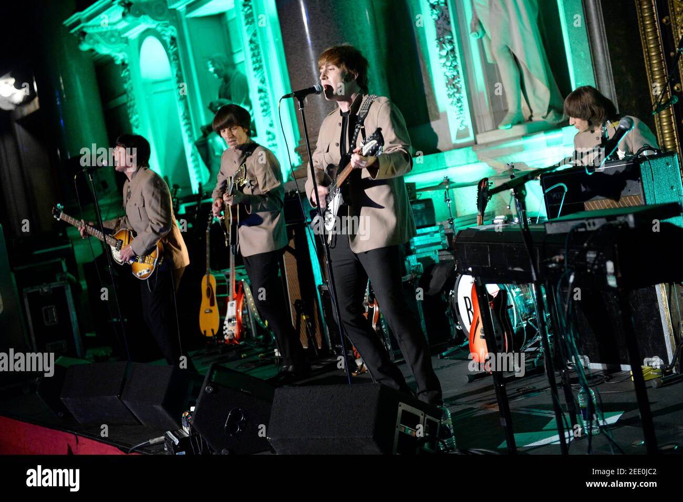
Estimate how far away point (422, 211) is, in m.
6.07
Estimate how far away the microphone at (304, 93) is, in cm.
349.0
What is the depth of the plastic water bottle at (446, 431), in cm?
344.9
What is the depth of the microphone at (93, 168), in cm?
498.4
